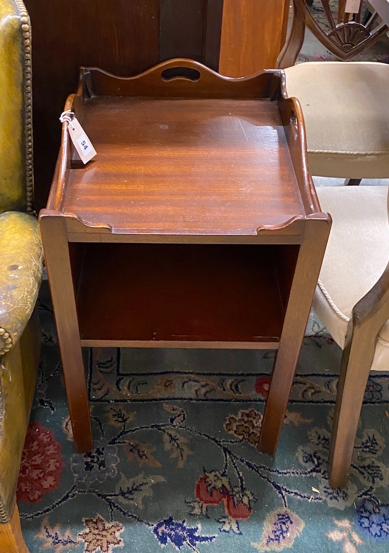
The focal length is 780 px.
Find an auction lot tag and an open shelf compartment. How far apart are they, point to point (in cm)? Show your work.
Auction lot tag: pixel (78, 137), depth ≈ 125.6 cm
Open shelf compartment: pixel (182, 294), depth ≈ 137.6 cm
Gap across the image ≈ 30.6 cm
Depth gap = 137.6 - 125.6 = 12.0 cm
Distance = √(gap across the image² + depth gap²) = √(30.6² + 12.0²) = 32.9 cm
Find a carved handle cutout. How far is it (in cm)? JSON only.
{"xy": [181, 73], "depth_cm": 148.4}
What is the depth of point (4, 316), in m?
1.141
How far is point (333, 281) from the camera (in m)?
1.327
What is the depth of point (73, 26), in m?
1.393
